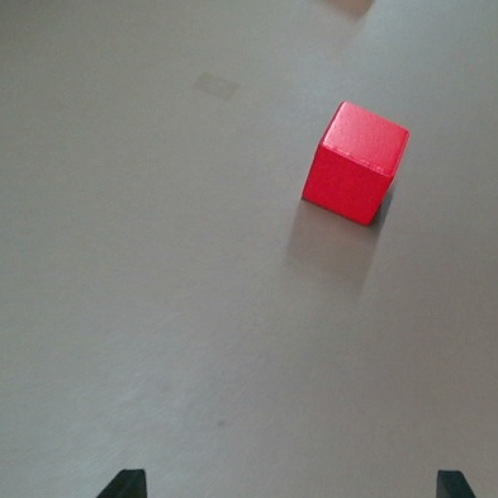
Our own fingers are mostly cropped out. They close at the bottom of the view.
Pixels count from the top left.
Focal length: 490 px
the red block at (357, 159) vert. offset from the tool axis, wrist cam (centimetres; positive means up) = 13.2
the red block at (357, 159) lateral displacement relative to the gripper (centimetres; positive means right) = 3.1
axial distance tip to the red block at (357, 159) (centimetres) = 13.9
